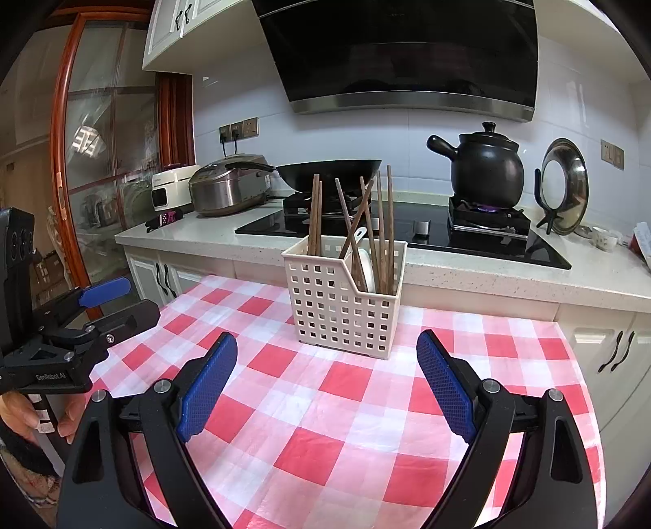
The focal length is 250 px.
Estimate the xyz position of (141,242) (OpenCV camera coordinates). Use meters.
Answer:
(-0.673, -0.097, 0.728)

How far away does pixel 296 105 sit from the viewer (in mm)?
815

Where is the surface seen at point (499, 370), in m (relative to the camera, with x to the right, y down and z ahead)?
(0.244, 0.143, 0.272)

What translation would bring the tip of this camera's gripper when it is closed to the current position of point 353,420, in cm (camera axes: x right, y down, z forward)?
(2.9, 13.3, 11.5)

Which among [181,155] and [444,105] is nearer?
[444,105]

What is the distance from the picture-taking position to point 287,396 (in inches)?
11.02

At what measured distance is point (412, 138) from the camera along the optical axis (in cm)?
80.7

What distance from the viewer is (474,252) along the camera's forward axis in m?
0.41

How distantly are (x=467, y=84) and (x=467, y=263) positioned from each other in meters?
0.64

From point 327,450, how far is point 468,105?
3.138 ft

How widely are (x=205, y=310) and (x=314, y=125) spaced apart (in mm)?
844

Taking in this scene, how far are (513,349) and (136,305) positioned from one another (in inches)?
18.17

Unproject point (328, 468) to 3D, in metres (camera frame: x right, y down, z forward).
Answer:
(0.001, 0.195, 0.190)

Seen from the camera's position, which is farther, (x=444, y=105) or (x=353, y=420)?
(x=444, y=105)

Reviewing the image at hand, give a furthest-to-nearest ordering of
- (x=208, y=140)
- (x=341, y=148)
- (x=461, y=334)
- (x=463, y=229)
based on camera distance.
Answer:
(x=208, y=140) > (x=341, y=148) > (x=463, y=229) > (x=461, y=334)

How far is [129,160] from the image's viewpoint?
0.96 meters

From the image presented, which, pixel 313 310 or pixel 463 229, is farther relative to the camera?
pixel 463 229

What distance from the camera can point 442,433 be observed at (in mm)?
210

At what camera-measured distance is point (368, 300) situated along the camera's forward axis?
29.7 centimetres

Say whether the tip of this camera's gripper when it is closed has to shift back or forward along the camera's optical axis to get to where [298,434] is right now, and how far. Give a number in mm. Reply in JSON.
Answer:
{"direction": "forward", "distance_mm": 99}

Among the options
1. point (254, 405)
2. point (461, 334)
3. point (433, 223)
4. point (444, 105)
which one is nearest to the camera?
point (254, 405)

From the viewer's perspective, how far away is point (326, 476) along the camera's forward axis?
18.1cm

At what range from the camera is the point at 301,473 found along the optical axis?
7.26 inches

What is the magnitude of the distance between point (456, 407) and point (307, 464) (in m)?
0.20

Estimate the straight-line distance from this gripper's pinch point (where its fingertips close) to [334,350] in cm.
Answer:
24.0

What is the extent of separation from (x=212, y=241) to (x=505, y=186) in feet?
2.38

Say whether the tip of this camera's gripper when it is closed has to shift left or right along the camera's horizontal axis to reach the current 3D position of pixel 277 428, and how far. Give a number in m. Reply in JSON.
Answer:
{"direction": "left", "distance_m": 0.057}
